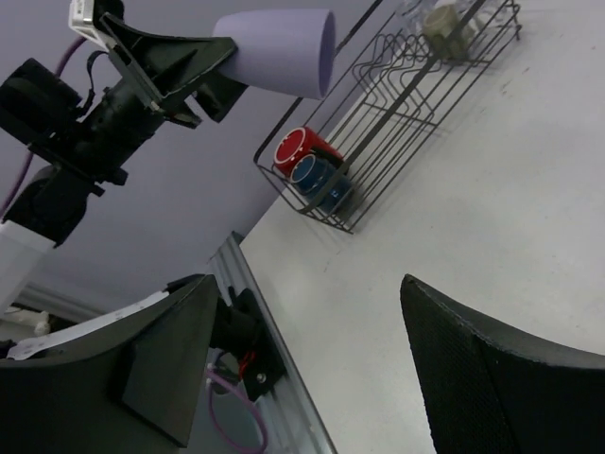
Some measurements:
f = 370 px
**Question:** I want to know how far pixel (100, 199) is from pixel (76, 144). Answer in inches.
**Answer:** approx. 13.8 in

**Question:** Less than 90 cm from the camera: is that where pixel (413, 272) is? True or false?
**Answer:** true

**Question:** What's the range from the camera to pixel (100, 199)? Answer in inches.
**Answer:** approx. 26.9 in

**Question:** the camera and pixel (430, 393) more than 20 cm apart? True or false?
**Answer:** false

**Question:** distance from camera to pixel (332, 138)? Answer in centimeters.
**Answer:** approx. 72.7 cm

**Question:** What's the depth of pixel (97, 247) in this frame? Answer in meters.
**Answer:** approx. 0.727 m

